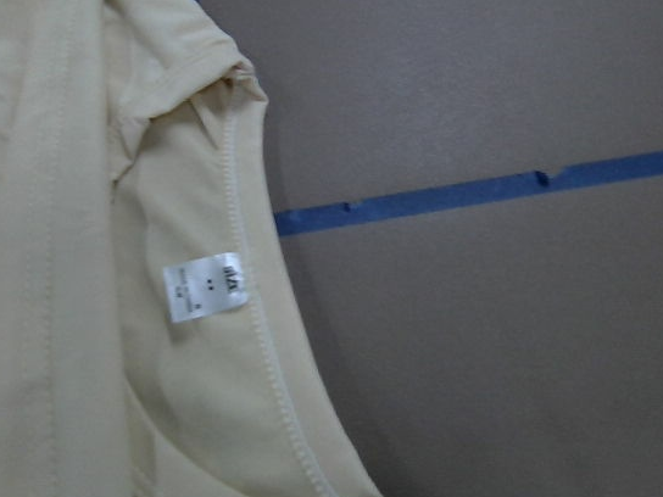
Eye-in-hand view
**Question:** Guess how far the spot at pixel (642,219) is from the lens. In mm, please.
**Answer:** The camera is 212 mm from the spot at pixel (642,219).

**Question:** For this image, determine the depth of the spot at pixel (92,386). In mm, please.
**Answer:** The spot at pixel (92,386) sits about 178 mm away.

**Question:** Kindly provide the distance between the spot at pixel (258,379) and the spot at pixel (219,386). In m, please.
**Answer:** About 0.013 m, straight-line.

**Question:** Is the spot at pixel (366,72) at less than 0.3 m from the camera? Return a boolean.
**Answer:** True

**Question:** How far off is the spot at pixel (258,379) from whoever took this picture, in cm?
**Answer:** The camera is 18.5 cm from the spot at pixel (258,379).

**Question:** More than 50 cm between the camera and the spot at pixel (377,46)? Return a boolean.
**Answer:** False

